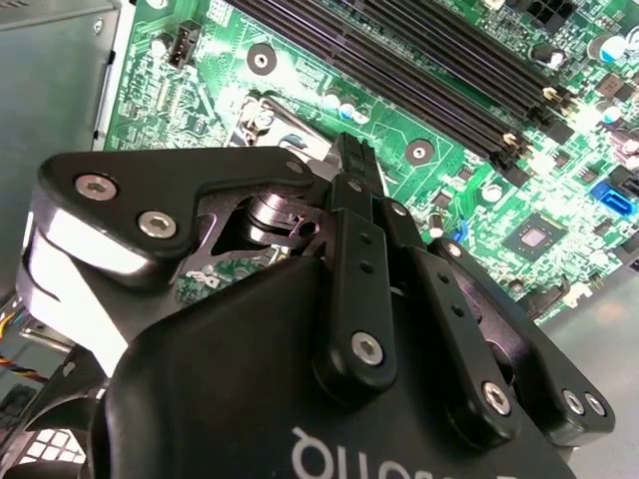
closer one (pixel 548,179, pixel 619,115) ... pixel 619,115
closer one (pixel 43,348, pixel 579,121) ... pixel 579,121
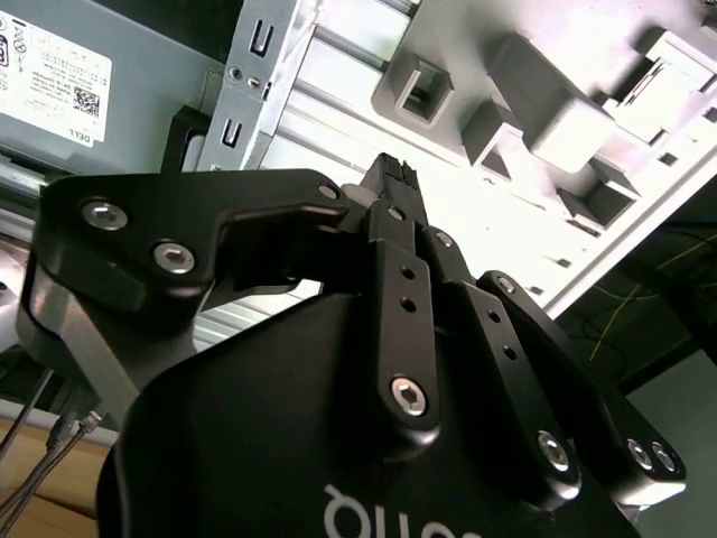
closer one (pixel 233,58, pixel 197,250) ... pixel 197,250
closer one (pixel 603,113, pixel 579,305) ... pixel 603,113
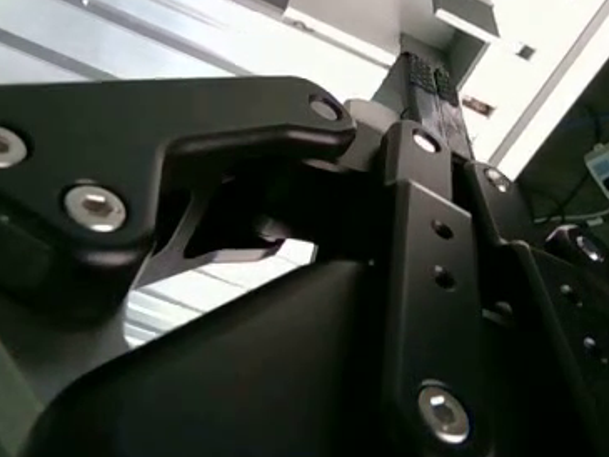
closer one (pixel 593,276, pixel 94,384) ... pixel 94,384
